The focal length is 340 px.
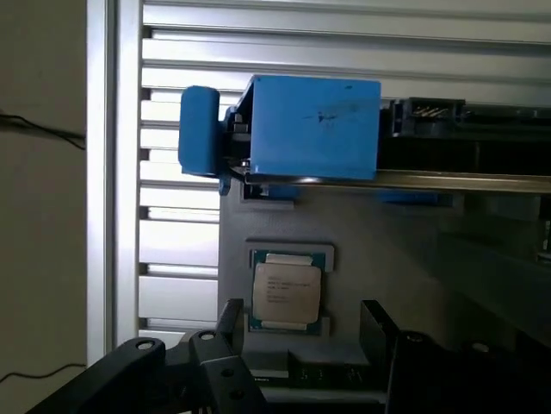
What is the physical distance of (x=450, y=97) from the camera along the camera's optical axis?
8.70 inches

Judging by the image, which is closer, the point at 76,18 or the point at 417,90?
the point at 417,90

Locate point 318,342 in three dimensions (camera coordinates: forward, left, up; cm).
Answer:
(23.0, -2.9, -9.0)

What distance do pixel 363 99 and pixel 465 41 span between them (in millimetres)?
203

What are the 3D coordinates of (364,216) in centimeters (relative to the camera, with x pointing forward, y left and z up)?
(22.2, -5.9, -0.4)

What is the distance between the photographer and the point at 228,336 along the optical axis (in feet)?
0.363

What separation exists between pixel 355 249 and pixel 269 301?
0.217ft

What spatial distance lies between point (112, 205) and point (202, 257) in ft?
0.236

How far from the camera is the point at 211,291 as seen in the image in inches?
9.18

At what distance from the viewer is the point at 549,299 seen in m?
0.123

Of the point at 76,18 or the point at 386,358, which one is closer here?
the point at 386,358

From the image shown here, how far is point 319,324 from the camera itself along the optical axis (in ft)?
0.709

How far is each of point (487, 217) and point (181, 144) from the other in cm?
22.1

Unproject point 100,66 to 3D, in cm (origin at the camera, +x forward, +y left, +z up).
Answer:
(21.9, 11.4, 9.4)

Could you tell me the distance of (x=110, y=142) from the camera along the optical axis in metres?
0.228

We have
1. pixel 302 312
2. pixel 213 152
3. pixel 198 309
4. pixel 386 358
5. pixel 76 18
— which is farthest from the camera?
pixel 76 18

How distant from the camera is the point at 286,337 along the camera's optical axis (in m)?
0.228

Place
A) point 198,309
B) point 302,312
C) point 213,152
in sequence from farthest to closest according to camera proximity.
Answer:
1. point 198,309
2. point 302,312
3. point 213,152

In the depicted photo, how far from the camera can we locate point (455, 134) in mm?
72

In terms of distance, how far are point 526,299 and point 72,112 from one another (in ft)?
3.916

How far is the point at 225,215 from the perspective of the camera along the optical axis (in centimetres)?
22.2

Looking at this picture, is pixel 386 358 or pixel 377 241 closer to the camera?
pixel 386 358

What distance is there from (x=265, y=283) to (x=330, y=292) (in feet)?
0.152
